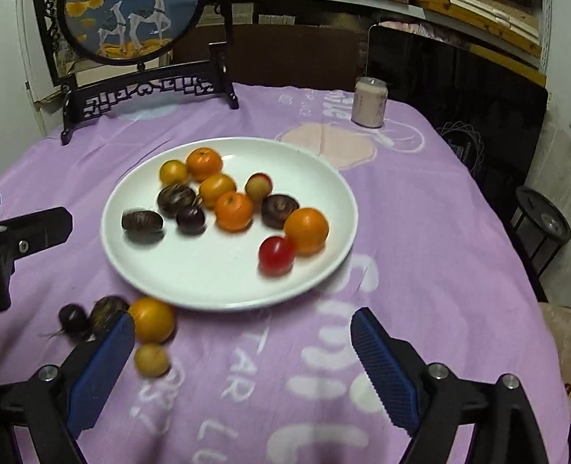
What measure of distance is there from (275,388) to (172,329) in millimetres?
87

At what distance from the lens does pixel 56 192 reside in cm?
32.4

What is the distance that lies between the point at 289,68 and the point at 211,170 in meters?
0.999

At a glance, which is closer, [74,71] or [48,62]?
[48,62]

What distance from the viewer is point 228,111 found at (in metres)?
0.555

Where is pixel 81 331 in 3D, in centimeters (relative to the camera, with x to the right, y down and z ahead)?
(-16.2, 8.2, 18.2)

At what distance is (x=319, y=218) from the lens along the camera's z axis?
0.251 metres

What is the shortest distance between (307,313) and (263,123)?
0.381 meters

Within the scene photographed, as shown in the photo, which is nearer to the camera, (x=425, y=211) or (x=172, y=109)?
(x=425, y=211)

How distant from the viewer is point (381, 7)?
2.978 feet

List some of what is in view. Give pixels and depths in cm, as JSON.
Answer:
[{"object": "pale can", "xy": [369, 102], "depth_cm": 48.8}]

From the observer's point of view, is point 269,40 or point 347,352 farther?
point 269,40

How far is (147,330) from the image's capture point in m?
0.179

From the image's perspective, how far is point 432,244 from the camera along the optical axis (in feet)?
0.959

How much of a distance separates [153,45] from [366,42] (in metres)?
0.905

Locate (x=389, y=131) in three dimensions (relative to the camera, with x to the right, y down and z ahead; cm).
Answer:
(20.3, -18.8, 50.6)

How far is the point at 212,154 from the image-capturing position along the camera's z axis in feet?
1.082

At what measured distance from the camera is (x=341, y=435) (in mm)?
157
